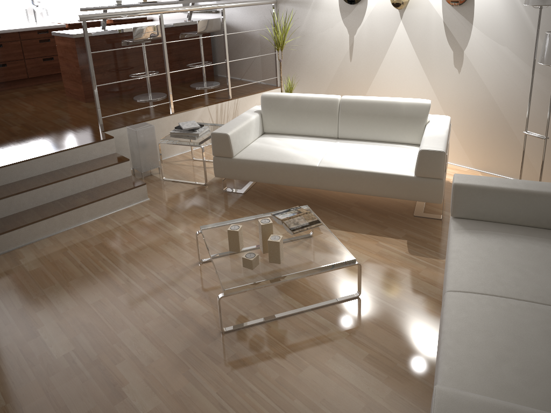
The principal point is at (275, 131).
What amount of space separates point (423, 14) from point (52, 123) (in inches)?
146

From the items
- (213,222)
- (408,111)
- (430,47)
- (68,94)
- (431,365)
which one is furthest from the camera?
(68,94)

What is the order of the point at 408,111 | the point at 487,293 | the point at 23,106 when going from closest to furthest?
the point at 487,293
the point at 408,111
the point at 23,106

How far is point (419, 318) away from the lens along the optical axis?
8.00 ft

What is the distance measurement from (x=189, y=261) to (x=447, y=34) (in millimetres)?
2861

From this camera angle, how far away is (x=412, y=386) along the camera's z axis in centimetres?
203

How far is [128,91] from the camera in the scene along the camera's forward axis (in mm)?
5829

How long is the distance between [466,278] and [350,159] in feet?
5.01

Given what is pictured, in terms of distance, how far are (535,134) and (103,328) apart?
118 inches

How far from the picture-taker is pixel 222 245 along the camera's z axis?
8.96ft

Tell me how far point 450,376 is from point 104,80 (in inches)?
196

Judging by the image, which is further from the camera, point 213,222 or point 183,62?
point 183,62

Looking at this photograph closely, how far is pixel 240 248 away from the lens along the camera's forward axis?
104 inches

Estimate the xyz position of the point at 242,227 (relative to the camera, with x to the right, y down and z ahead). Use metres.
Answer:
(-0.21, 0.60, 2.92)

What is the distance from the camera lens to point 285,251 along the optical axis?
264 cm

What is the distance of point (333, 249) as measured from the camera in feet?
8.64

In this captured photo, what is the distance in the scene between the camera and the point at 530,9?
3.58m

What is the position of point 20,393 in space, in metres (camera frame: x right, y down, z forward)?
(-1.14, 1.17, 2.10)

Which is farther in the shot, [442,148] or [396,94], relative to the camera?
[396,94]

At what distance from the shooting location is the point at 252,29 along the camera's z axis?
19.5ft

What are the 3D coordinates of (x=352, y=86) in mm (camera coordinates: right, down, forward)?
(820, -477, 5005)

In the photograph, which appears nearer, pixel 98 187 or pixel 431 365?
pixel 431 365

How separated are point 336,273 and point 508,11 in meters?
2.48
